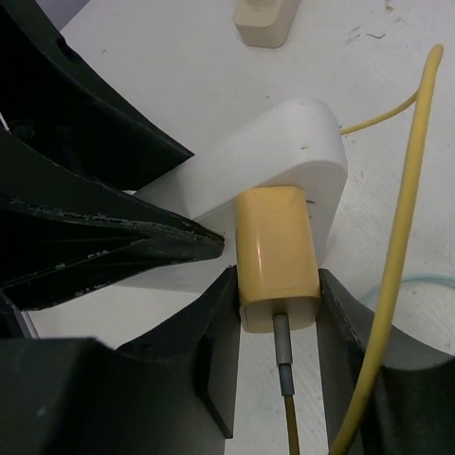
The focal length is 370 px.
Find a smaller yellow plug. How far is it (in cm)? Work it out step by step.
Position in the image: (279, 283)
Edges: (273, 187), (280, 313)
Size in the image = sqrt((280 - 273)^2 + (313 - 187)^2) = 126 px
True size: about 4.4 cm
Distance = focal length * true size / size in the image = 370 * 4.4 / 126 = 12.9 cm
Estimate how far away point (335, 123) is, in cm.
13.8
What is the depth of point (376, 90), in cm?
31.5
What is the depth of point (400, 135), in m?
0.301
